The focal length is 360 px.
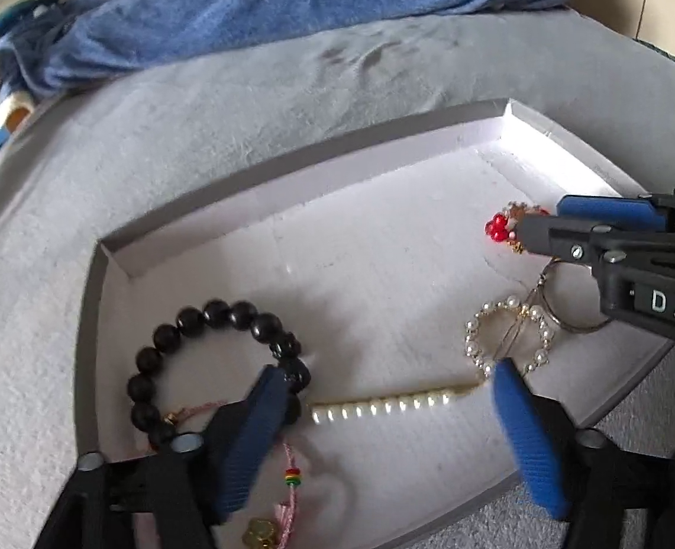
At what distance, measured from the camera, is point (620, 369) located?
12.4 cm

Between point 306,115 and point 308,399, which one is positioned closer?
point 308,399

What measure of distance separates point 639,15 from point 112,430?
163.1 cm

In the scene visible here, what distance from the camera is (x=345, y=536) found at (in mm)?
108

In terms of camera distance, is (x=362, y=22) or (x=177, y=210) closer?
(x=177, y=210)

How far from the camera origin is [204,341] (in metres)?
0.170

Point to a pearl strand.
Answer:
(384,408)

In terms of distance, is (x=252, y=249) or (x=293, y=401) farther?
(x=252, y=249)

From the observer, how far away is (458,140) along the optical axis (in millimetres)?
229

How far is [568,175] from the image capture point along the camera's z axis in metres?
0.195

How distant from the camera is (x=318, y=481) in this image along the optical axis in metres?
0.123

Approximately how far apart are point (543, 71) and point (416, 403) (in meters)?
0.417

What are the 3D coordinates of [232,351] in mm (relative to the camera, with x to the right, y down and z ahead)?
(-50, 36, 164)

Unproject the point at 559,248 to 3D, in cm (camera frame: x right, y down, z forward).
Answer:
(8.7, -1.1, 12.5)

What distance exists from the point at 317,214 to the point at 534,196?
135mm

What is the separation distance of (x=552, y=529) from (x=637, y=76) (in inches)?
23.02

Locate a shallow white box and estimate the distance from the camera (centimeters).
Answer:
[390,162], 22.4 centimeters

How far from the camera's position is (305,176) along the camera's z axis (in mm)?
210

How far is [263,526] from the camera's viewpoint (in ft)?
0.361

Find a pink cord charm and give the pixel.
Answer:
[289, 483]

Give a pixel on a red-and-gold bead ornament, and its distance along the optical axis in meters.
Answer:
(500, 228), 0.171 meters

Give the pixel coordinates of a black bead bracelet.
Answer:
[194, 323]
